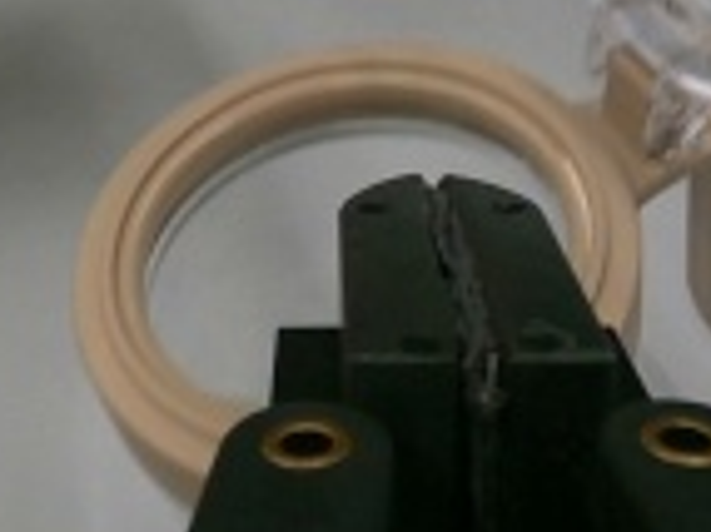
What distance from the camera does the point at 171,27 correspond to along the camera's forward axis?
320 mm

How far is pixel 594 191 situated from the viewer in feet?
0.491

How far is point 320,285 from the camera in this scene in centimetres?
25.9

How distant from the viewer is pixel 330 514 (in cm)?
6.4

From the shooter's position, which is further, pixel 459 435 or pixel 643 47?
pixel 643 47

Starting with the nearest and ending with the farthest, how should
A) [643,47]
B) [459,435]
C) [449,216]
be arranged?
1. [459,435]
2. [449,216]
3. [643,47]

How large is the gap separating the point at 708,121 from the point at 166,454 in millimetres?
91

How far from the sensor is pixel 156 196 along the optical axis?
16.0 cm

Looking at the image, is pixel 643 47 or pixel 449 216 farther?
pixel 643 47

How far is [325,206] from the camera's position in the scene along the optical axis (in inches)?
10.81

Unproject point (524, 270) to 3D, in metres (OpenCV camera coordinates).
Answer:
(0.014, 0.000, 0.088)

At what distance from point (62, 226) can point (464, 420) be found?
21.7cm

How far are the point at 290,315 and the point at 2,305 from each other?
2.86 inches

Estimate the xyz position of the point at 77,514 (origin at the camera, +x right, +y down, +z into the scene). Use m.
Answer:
(-0.059, 0.052, 0.232)

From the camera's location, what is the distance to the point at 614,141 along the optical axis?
0.157 meters

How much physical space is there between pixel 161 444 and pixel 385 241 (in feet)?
0.134

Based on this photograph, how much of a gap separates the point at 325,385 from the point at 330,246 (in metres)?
0.180

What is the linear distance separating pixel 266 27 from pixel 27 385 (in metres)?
0.127

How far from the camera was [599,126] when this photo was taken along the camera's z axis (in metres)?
0.159

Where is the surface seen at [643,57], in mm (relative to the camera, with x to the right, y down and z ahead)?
(42, -30, 155)

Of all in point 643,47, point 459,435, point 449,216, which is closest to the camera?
point 459,435

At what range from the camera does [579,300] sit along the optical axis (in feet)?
0.274
